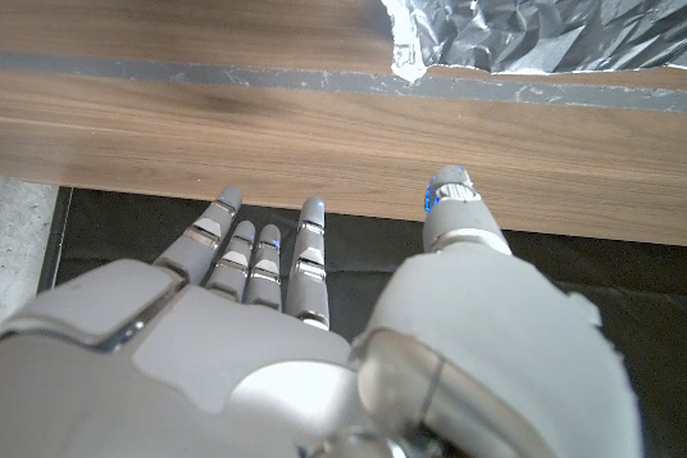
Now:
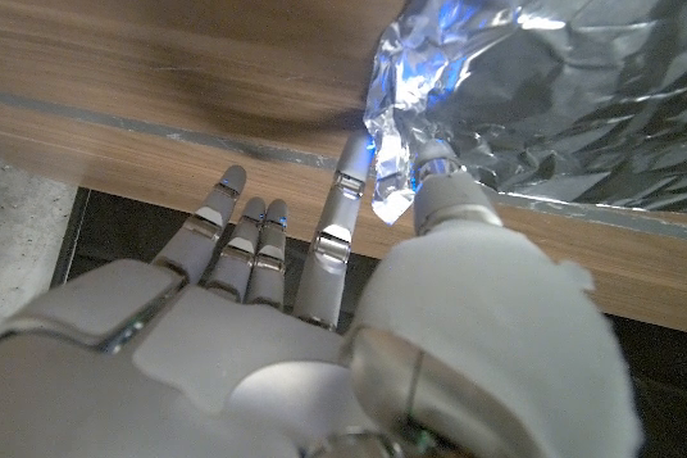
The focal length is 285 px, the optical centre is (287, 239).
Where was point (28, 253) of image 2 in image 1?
[8, 264]
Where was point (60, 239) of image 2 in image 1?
[42, 249]
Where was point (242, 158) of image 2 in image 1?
[248, 94]
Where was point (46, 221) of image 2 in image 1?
[25, 229]
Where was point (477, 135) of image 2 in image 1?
[473, 3]
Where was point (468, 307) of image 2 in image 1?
moved
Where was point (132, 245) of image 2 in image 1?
[123, 240]
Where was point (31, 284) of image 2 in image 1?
[13, 298]
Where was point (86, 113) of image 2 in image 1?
[86, 62]
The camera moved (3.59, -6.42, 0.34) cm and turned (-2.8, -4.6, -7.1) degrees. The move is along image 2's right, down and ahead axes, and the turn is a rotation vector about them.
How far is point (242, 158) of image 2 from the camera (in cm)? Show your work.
Match in image 1: (248, 94)
Lens distortion: small, but non-square pixels can throw off triangulation
Depth by eye ≈ 22.9 cm
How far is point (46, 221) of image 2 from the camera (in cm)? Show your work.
Match in image 1: (25, 229)
Lens distortion: small
With the camera's turn undone = (25, 229) rotated by (2.8, 4.6, 7.1) degrees = (67, 187)
Shift in y = 187 - 221 = -34 px
Pixels from centre = 187 - 239 = -52 px
Depth = (focal length * move down - pixels from centre * move ahead) / shift = (285 * (-6.42) - (-52) * 0.34) / (-34) = (-1829.7 - (-17.68)) / (-34) = -1812.02 / (-34) = 53.3 cm
